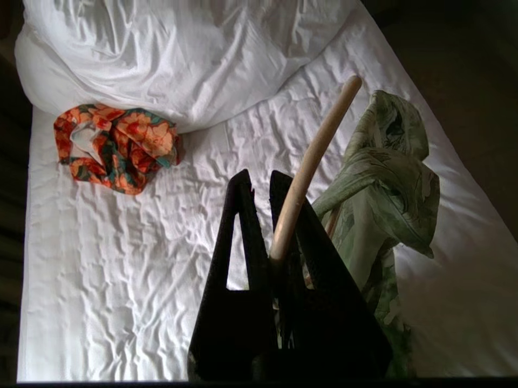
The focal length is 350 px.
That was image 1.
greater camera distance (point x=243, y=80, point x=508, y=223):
Point x=508, y=223.
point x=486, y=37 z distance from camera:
155.4 centimetres.
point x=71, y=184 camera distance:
102.2 centimetres.
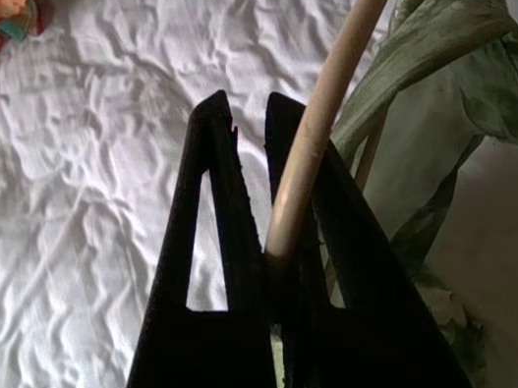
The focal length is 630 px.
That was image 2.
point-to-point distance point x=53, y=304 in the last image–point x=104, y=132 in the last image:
22.6 centimetres.
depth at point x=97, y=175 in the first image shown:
97.9 centimetres.
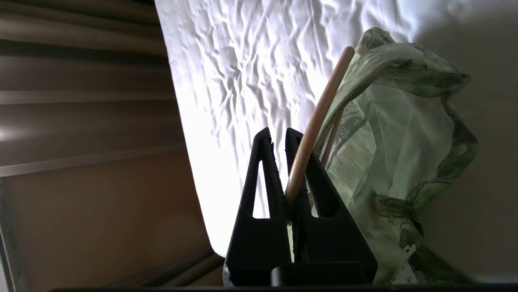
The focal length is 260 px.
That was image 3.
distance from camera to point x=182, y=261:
178.1 centimetres.
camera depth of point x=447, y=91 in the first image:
150.3 centimetres.
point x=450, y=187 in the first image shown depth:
74.7 centimetres.
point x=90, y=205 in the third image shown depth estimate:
145.0 centimetres.
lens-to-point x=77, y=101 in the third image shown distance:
140.1 centimetres.
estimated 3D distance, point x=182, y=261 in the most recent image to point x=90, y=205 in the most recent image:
70.0 centimetres.
